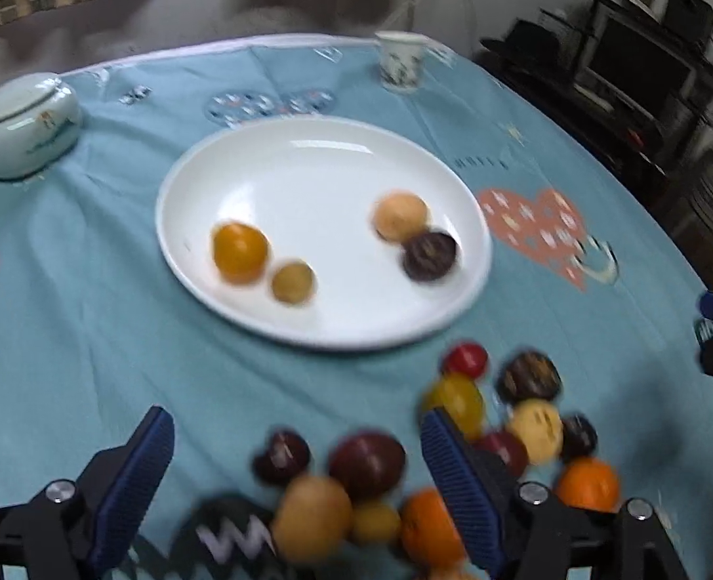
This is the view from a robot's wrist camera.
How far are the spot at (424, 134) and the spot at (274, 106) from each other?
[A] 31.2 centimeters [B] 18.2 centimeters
[B] 18.2 centimeters
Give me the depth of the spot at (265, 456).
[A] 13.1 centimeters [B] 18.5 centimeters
[B] 18.5 centimeters
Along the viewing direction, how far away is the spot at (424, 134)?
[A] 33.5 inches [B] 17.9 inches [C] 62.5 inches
[B] 17.9 inches
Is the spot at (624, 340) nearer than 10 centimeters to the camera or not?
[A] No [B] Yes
[A] No
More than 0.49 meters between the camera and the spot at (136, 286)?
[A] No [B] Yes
[A] No
